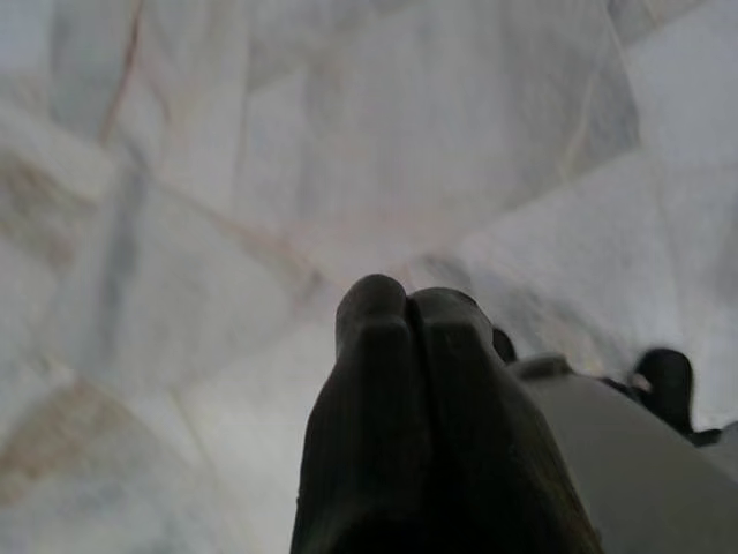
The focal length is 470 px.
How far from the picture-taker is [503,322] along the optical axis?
2.076ft

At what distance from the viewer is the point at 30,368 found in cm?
70.4

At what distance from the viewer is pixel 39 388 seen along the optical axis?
70.3cm

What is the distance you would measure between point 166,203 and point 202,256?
0.095 m

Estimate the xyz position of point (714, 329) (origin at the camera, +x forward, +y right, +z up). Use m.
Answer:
(0.603, 0.444, -0.067)

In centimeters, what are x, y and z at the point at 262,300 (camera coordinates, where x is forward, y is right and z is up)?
(66.7, -15.3, -3.2)

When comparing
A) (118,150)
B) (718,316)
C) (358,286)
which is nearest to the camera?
(358,286)

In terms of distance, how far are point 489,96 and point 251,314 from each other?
0.444m

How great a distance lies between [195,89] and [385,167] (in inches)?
11.83

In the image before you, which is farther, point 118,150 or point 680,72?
point 118,150

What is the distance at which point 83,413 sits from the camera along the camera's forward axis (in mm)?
696

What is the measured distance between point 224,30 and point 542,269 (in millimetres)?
560

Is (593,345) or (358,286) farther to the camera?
(593,345)

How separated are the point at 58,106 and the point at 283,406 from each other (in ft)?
1.850

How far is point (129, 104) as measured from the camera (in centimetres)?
69.0

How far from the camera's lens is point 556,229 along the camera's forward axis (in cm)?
62.4

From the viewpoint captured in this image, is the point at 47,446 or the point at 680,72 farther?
the point at 47,446

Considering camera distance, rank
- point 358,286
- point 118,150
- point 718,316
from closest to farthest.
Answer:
point 358,286 < point 718,316 < point 118,150

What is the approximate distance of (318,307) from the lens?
2.164 ft

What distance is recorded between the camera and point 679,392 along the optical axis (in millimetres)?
592

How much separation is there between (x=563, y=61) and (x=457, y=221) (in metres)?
0.253

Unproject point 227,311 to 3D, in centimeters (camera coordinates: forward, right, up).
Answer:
(67.1, -20.4, -4.7)

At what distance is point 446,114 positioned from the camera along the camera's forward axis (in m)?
0.641
